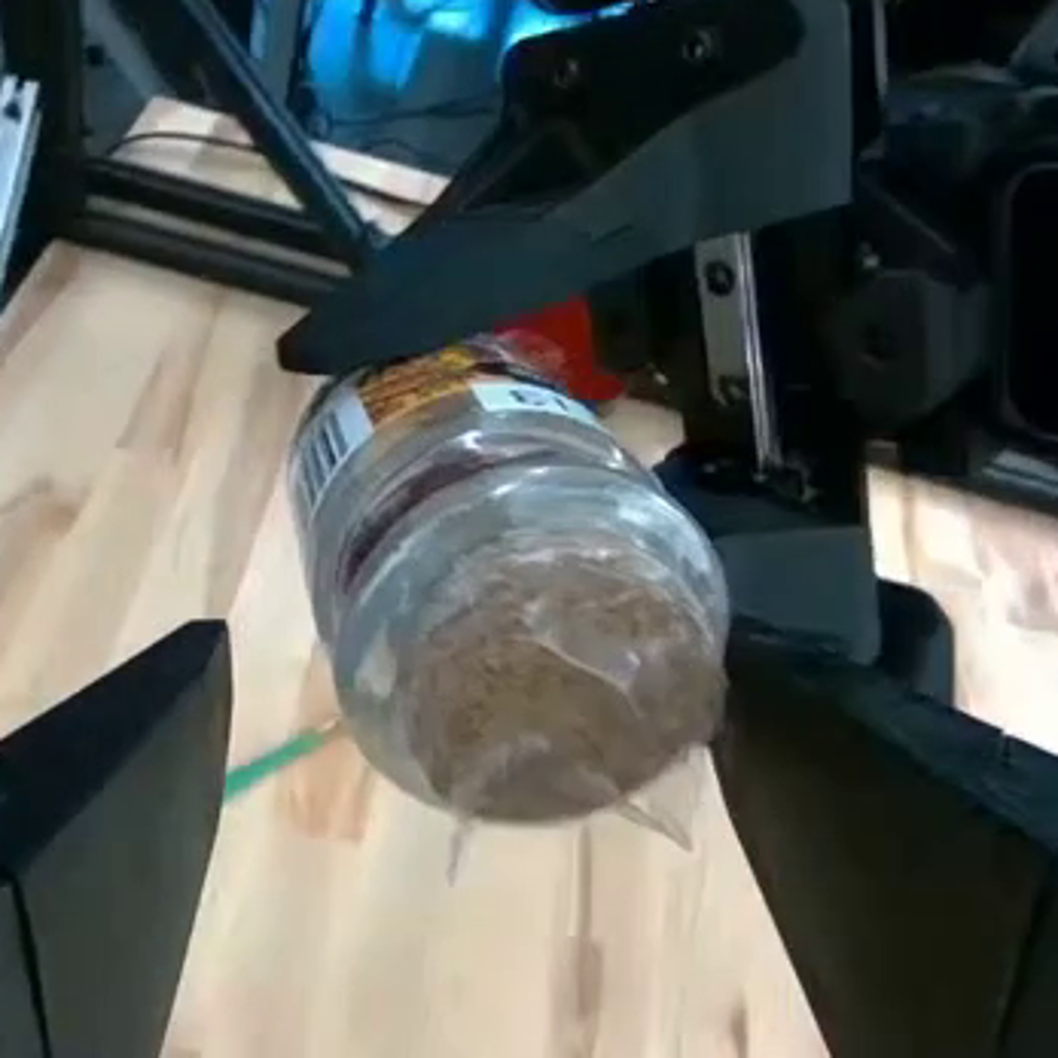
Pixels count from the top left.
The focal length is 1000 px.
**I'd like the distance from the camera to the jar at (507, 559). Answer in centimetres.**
approximately 9.2 centimetres

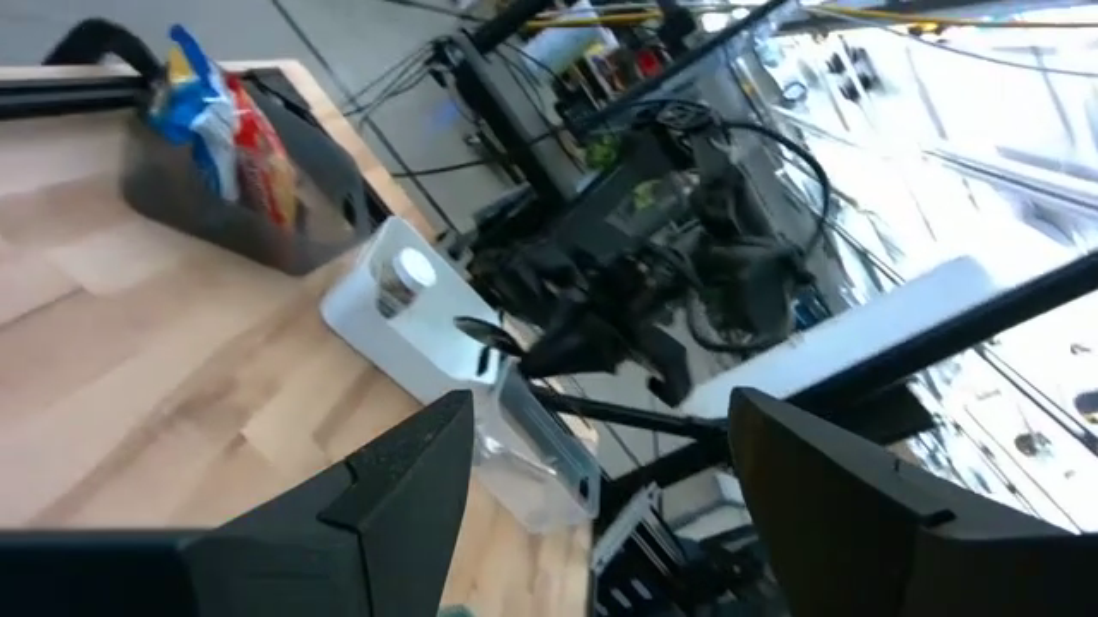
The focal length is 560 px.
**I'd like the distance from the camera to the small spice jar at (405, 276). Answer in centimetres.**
approximately 53.7 centimetres

